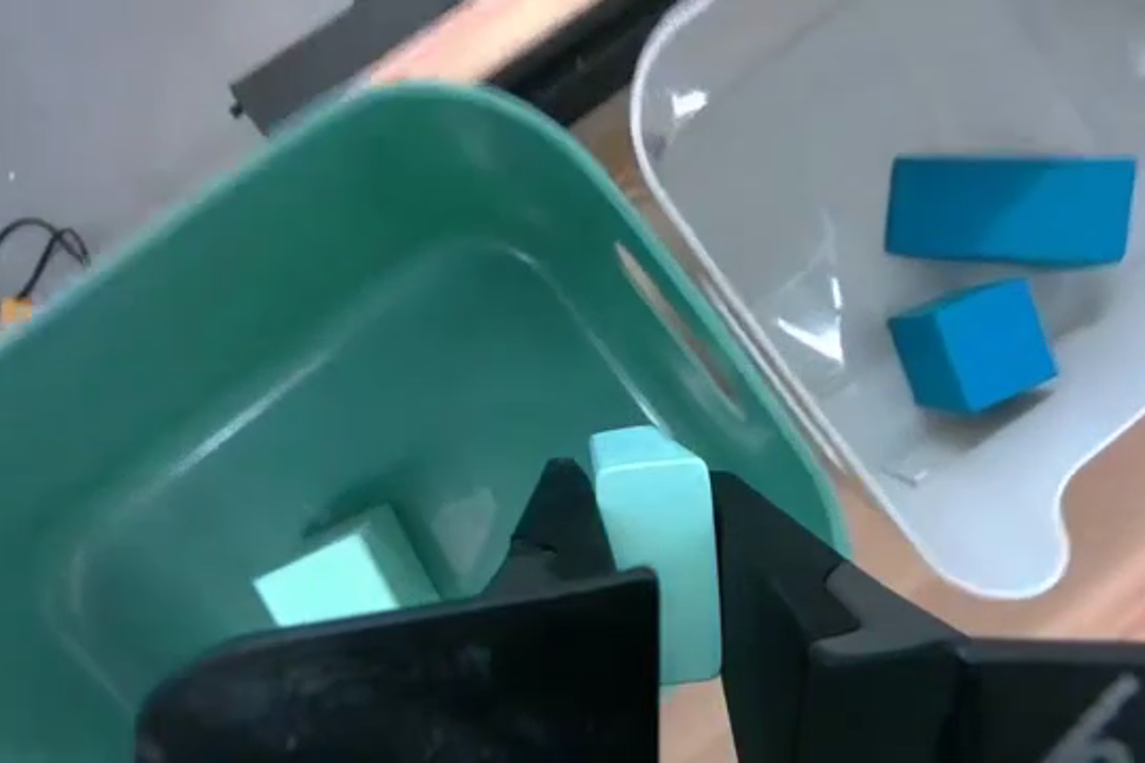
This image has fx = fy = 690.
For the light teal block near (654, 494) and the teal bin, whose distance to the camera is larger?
teal bin

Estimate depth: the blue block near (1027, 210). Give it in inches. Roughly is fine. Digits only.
8

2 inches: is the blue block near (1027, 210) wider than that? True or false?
False

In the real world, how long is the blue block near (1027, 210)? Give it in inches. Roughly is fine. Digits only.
3

